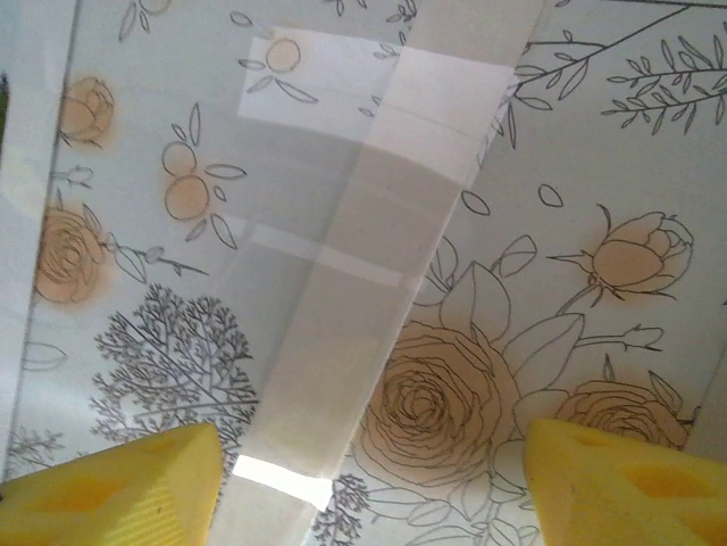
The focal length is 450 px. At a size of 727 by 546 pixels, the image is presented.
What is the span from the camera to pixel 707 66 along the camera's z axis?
8.7 centimetres

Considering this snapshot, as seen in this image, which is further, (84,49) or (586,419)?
(84,49)

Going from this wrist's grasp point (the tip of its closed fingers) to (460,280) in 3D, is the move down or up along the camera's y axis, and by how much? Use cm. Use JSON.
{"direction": "up", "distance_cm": 3.4}

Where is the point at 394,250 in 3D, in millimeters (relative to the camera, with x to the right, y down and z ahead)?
(6, -5, 102)

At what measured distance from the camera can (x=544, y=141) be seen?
0.094 metres

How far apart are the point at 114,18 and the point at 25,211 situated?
57 millimetres

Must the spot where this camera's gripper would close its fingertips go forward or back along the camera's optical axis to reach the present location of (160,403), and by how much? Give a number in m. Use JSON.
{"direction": "forward", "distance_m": 0.025}

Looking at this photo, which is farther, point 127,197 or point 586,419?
point 127,197

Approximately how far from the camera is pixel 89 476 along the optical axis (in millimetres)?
70

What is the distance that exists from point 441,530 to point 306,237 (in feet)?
0.251

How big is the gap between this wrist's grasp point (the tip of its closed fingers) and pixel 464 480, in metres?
0.026

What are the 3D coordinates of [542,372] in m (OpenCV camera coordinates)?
(0.039, 0.022, 0.097)

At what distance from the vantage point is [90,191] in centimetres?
11.8

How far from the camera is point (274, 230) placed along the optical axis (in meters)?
0.108

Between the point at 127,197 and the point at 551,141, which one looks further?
the point at 127,197

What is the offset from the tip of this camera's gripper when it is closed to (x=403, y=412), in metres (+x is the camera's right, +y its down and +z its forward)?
(0.008, -0.003, 0.011)

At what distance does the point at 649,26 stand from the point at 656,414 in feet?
0.262

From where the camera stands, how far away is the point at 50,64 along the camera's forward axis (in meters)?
0.117

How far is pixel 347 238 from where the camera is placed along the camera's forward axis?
0.104m

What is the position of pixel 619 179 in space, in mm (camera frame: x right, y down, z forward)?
(53, -19, 91)

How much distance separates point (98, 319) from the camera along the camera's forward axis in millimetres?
120

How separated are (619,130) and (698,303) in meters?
0.039

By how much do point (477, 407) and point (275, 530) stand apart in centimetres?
6.1

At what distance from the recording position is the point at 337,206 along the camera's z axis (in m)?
0.104
